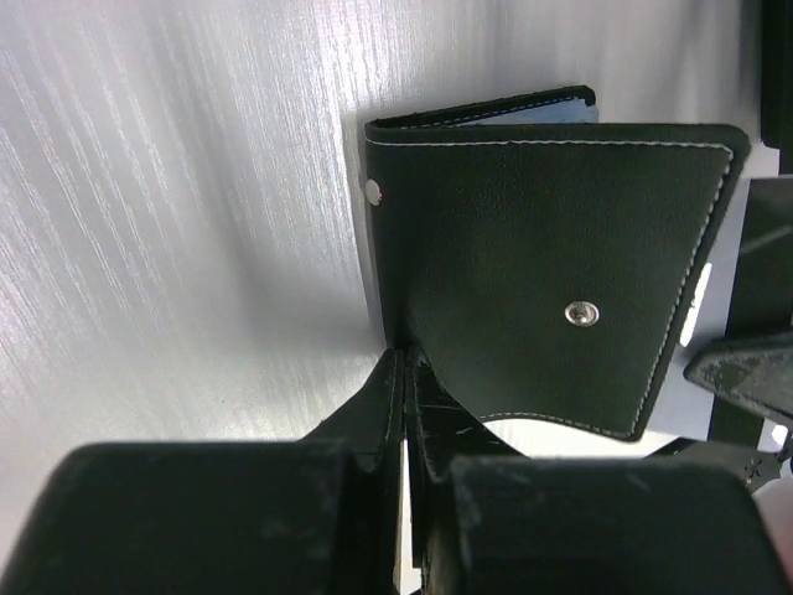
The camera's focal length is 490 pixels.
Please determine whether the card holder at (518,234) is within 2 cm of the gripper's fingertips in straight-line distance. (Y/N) N.
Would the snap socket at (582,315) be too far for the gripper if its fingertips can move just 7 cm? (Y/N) N.
